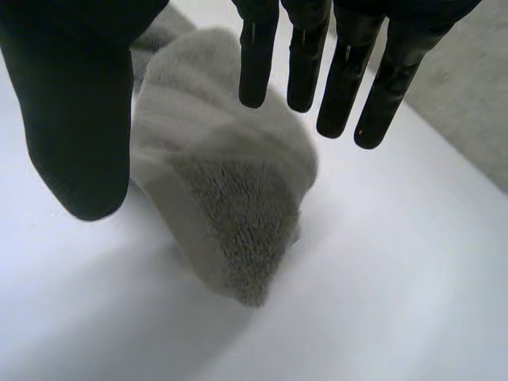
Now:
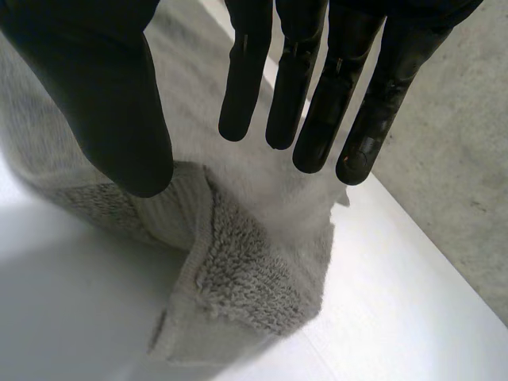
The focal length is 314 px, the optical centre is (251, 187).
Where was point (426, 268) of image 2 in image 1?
[478, 218]
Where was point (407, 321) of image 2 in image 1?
[435, 275]
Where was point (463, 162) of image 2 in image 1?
out of view
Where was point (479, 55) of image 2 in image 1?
out of view
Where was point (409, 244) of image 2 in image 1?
[460, 195]
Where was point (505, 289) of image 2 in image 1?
out of view
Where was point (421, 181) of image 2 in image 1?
[481, 121]
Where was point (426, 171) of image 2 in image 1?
[488, 109]
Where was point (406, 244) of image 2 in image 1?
[455, 194]
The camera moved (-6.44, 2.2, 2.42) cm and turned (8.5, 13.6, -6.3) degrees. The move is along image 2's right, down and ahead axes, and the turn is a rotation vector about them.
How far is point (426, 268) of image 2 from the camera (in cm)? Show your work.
In image 1: (478, 218)
Lens distortion: small
Without the rotation = (478, 218) rotated by (-8.5, -13.6, 6.3) degrees = (378, 278)
Shift in x = 378 - 426 = -48 px
Pixels from centre = 378 - 251 = 127 px
Depth = (focal length * move right - pixels from centre * move ahead) / shift = (314 * (-6.44) - 127 * 2.42) / (-48) = (-2022.16 - 307.34) / (-48) = -2329.5 / (-48) = 48.5 cm
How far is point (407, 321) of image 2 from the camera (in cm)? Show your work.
In image 1: (435, 275)
Lens distortion: small
Without the rotation = (435, 275) rotated by (-8.5, -13.6, 6.3) degrees = (340, 331)
Shift in x = 340 - 407 = -67 px
Pixels from centre = 340 - 251 = 89 px
Depth = (focal length * move right - pixels from centre * move ahead) / shift = (314 * (-6.44) - 89 * 2.42) / (-67) = (-2022.16 - 215.38) / (-67) = -2237.54 / (-67) = 33.4 cm
